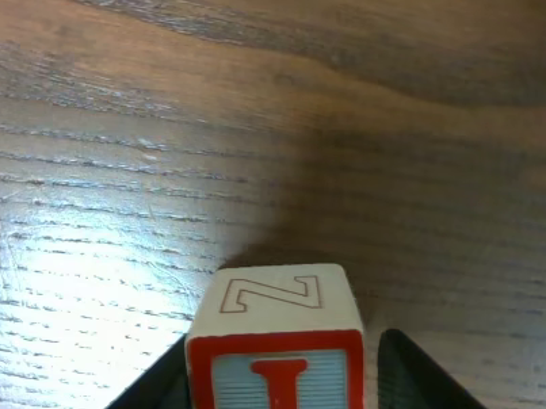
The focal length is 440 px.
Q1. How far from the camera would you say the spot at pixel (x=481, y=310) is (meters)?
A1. around 0.103 m

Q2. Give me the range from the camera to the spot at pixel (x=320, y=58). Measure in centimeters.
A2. around 9.1 cm

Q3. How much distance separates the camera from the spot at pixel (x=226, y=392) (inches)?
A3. around 2.9 in

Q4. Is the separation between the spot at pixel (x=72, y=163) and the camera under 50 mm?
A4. no

